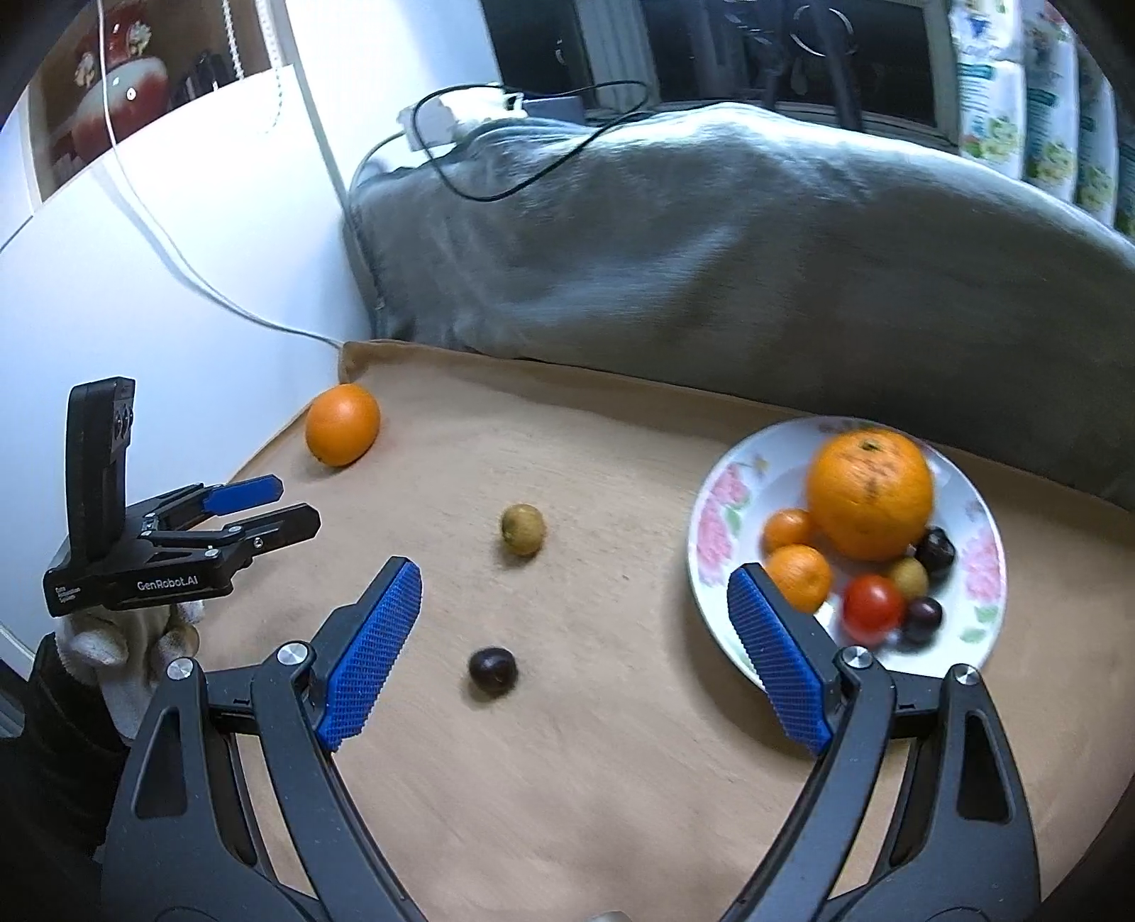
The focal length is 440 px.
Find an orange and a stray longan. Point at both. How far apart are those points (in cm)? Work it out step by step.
Orange: at (869, 481), depth ≈ 16.5 cm
Stray longan: at (522, 523), depth ≈ 23.8 cm
Difference in the image plane ≈ 16.4 cm
Depth difference = 23.8 - 16.5 = 7.3 cm
Total distance = √(difference in the image plane² + depth difference²) = √(16.4² + 7.3²) = 18.0 cm
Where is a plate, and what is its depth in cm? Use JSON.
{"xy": [758, 478], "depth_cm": 22.7}
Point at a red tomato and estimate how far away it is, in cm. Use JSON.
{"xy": [872, 603], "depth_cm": 15.0}
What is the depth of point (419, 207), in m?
0.325
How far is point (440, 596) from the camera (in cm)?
24.0
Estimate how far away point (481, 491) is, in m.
0.292
